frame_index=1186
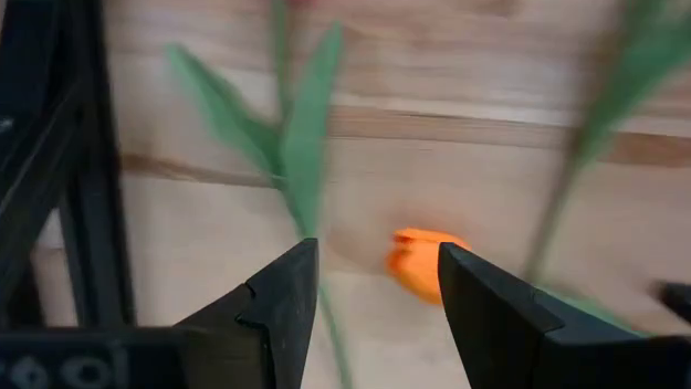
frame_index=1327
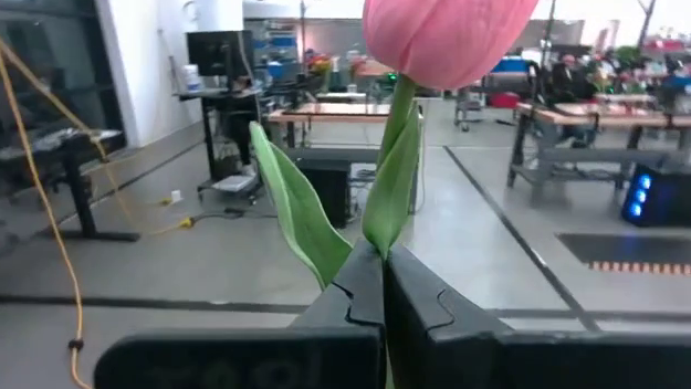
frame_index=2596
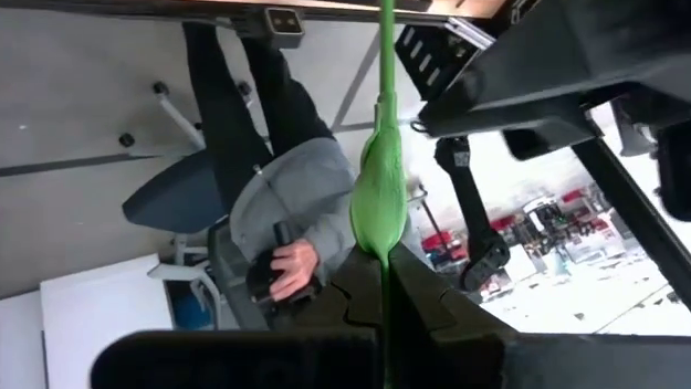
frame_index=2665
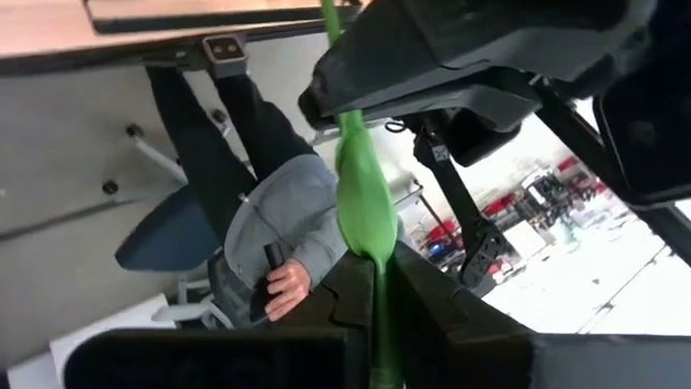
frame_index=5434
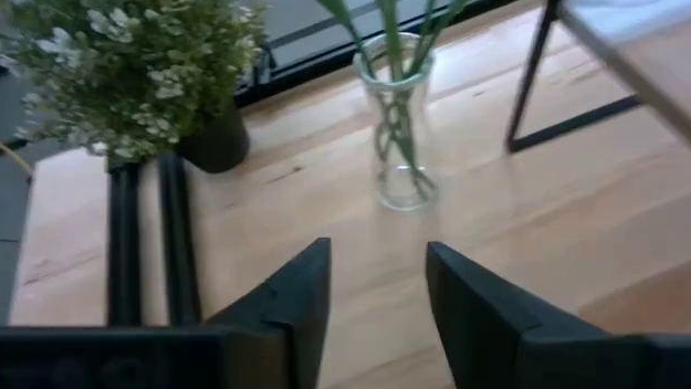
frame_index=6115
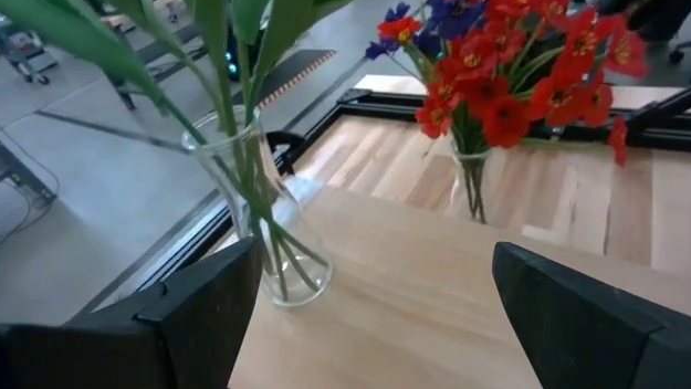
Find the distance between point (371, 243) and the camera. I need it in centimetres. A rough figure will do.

30 centimeters.

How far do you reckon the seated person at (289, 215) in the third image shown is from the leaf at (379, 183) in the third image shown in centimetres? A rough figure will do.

79 centimeters.

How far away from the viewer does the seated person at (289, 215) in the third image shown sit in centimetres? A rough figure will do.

88 centimeters.

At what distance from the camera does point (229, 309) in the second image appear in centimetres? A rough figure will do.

201 centimeters.

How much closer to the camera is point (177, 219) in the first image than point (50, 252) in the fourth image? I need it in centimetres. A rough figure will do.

169 centimeters.

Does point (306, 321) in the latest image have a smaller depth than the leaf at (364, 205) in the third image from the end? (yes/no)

No.

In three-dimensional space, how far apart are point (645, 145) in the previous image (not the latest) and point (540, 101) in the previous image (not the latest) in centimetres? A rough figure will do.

9 centimeters.

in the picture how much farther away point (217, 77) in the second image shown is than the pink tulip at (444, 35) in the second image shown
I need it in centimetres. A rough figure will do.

299 centimeters.

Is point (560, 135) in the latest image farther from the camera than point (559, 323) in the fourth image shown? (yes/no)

No.

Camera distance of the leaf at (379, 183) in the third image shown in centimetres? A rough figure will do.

10 centimeters.

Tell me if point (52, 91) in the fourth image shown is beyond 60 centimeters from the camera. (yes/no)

Yes.

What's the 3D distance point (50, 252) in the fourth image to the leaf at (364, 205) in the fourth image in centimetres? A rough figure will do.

239 centimeters.

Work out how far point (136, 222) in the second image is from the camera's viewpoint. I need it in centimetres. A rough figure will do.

299 centimeters.

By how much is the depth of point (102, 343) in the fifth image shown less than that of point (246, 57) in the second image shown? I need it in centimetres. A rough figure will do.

298 centimeters.

